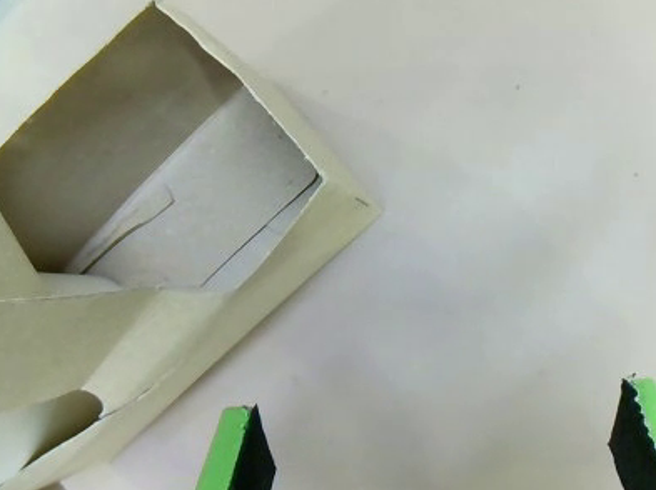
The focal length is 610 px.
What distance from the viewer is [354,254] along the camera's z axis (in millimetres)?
246

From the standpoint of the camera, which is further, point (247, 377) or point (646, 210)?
point (247, 377)

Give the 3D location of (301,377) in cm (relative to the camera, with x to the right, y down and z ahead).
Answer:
(-1.2, 5.5, 24.7)

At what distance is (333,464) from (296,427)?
22mm

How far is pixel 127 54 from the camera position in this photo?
192 millimetres

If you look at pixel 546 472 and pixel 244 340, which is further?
pixel 244 340

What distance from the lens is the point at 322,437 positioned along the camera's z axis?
0.795 feet

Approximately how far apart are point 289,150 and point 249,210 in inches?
1.21

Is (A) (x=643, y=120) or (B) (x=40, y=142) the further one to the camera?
(A) (x=643, y=120)

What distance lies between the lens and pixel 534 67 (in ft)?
0.764

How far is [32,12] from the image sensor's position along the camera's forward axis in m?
0.309

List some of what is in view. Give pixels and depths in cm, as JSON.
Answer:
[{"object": "carrier", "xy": [124, 234], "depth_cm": 27.5}]

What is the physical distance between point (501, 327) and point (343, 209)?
8.1cm

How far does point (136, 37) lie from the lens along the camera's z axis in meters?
0.188

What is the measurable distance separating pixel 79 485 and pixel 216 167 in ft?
0.565

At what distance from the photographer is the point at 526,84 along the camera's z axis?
233 mm

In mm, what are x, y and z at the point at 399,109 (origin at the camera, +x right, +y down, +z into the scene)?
(29, -57, 246)

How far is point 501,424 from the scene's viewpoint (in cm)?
22.4
